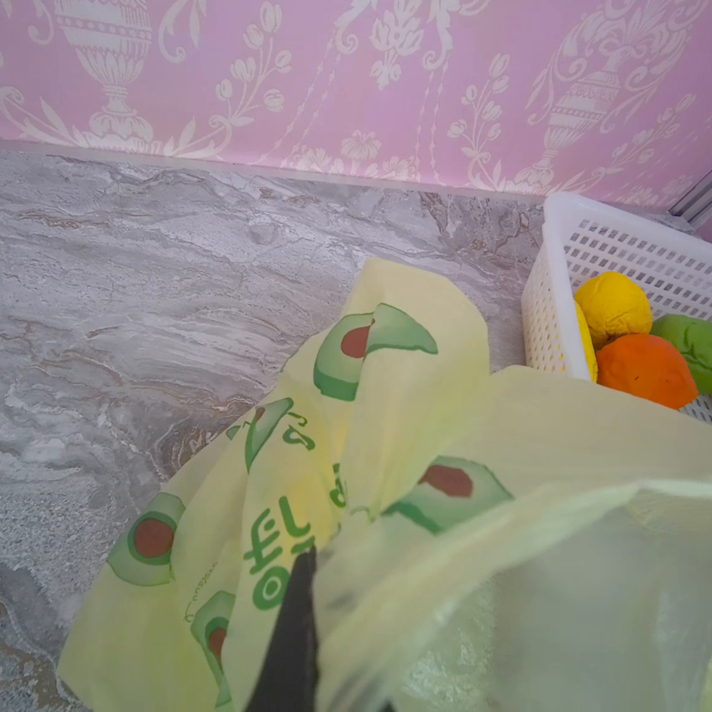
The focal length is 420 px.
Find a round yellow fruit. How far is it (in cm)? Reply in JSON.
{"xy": [613, 301], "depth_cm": 39.4}
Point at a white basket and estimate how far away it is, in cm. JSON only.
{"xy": [625, 239], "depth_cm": 41.6}
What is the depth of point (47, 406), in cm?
29.0
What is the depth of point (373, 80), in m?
0.46
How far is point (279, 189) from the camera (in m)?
0.48
